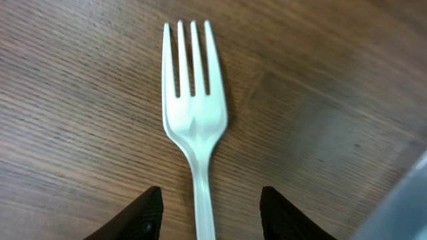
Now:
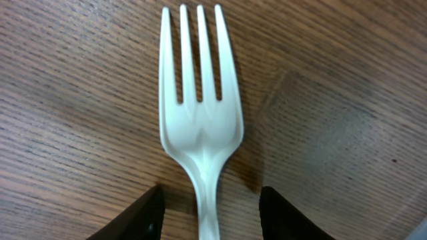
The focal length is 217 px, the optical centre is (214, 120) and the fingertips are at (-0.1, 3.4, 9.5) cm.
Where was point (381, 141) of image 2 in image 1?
[345, 129]
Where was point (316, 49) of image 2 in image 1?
[286, 55]
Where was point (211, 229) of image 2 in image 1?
[205, 204]
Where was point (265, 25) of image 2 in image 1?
[244, 36]
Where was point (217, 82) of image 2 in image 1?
[206, 80]
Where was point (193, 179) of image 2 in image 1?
[189, 160]
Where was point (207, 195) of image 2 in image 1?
[201, 175]
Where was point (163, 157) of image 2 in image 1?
[165, 142]
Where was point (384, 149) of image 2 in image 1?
[348, 136]
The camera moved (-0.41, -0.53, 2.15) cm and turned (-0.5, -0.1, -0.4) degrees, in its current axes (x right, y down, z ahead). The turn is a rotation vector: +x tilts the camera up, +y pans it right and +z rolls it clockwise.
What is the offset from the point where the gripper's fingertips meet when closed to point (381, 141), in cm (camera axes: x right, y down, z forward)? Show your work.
Same point in image 1: (345, 129)
Lens distortion: small
Without the rotation = (345, 129) rotated by (0.5, 0.1, 0.4) degrees = (345, 128)
Parallax in x = 345 - 381 = -36 px
Pixels from centre = 345 - 214 = 131 px
Depth = (focal length * move right - pixels from centre * move ahead) / parallax = (217 * (-0.41) - 131 * 2.15) / (-36) = (-88.97 - 281.65) / (-36) = -370.62 / (-36) = 10.3 cm
Right of the camera = (x - centre x) * depth / focal length = (381 - 214) * 10.3 / 217 = 7.9 cm
Down from the camera = (y - centre y) * depth / focal length = (141 - 120) * 10.3 / 217 = 1.0 cm
Offset = (right, down, depth) - fingertips = (7.9, 1.0, 10.3) - (-0.1, 3.4, 9.5) = (8.0, -2.4, 0.8) cm
Between the fingers? no
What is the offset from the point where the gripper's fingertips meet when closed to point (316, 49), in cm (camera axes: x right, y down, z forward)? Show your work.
Same point in image 1: (286, 55)
Lens distortion: small
Without the rotation = (286, 55) rotated by (0.5, 0.1, 0.4) degrees = (287, 53)
Parallax in x = 287 - 316 = -29 px
Pixels from centre = 287 - 214 = 73 px
Depth = (focal length * move right - pixels from centre * move ahead) / parallax = (217 * (-0.41) - 73 * 2.15) / (-29) = (-88.97 - 156.95) / (-29) = -245.92 / (-29) = 8.5 cm
Right of the camera = (x - centre x) * depth / focal length = (316 - 214) * 8.5 / 217 = 4.0 cm
Down from the camera = (y - centre y) * depth / focal length = (49 - 120) * 8.5 / 217 = -2.8 cm
Offset = (right, down, depth) - fingertips = (4.0, -2.8, 8.5) - (-0.1, 3.4, 9.5) = (4.1, -6.2, -1.0) cm
Between the fingers? no
